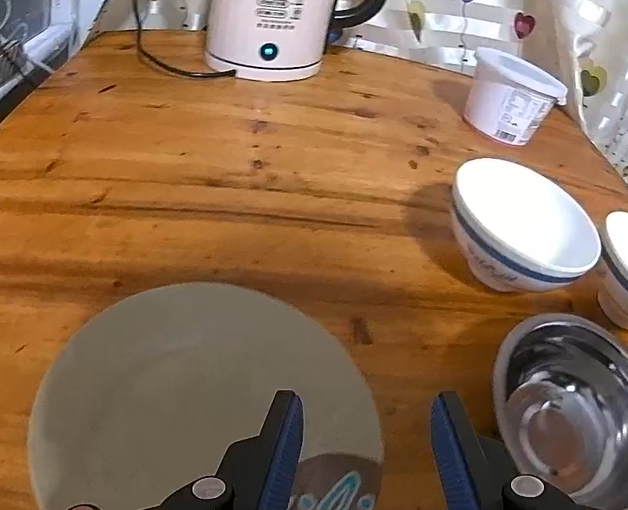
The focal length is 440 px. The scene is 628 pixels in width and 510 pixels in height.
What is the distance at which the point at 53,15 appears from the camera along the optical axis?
0.558 meters

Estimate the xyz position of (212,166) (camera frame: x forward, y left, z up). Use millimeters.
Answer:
(335, 80, 70)

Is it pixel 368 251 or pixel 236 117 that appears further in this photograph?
pixel 236 117

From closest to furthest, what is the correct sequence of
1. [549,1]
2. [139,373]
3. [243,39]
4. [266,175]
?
[139,373] < [266,175] < [243,39] < [549,1]

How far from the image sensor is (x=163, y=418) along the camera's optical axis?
17.6cm

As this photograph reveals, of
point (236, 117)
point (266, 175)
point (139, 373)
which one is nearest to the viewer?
point (139, 373)

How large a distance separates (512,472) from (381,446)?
9.8 centimetres

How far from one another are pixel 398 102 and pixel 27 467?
19.39 inches

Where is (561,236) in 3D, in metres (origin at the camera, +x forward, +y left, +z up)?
(0.283, -0.179, 0.017)

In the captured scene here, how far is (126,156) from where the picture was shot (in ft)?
1.080

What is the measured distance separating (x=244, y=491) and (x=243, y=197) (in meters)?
0.256

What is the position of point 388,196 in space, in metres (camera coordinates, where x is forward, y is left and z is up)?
(0.347, -0.059, 0.048)

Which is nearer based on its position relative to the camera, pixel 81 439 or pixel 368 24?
pixel 81 439

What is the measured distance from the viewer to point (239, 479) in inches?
3.23

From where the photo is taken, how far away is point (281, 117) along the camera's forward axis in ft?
1.341

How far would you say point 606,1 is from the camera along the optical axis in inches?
18.65

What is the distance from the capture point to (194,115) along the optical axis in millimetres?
388

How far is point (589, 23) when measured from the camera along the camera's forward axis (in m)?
0.508

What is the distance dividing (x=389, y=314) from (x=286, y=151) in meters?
0.178

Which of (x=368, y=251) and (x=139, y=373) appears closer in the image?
(x=139, y=373)

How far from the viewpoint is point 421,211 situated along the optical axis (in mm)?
341

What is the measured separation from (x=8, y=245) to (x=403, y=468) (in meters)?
0.283

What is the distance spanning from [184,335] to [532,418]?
0.647 ft
